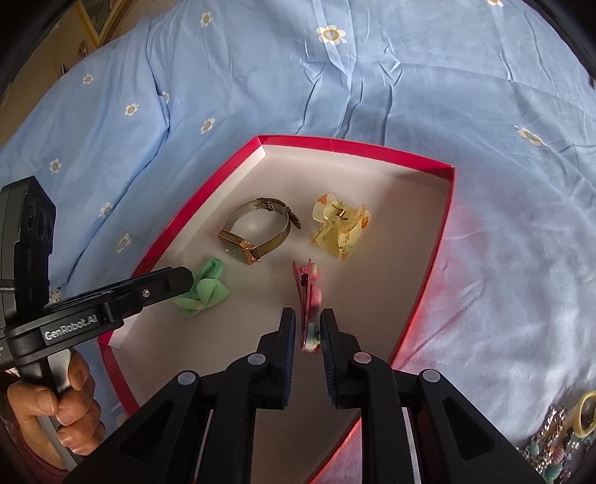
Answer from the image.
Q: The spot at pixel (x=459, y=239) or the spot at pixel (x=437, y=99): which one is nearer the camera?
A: the spot at pixel (x=459, y=239)
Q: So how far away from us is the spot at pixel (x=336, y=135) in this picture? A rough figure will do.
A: 10 inches
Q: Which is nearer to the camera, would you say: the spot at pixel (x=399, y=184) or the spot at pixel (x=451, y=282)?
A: the spot at pixel (x=451, y=282)
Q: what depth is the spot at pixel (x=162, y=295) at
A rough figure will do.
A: 5 inches
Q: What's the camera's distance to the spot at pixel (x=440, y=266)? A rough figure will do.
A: 5 inches
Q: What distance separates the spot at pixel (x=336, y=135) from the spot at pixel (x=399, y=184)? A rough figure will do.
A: 5 inches
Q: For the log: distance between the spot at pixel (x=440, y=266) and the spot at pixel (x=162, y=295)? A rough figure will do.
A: 7 inches
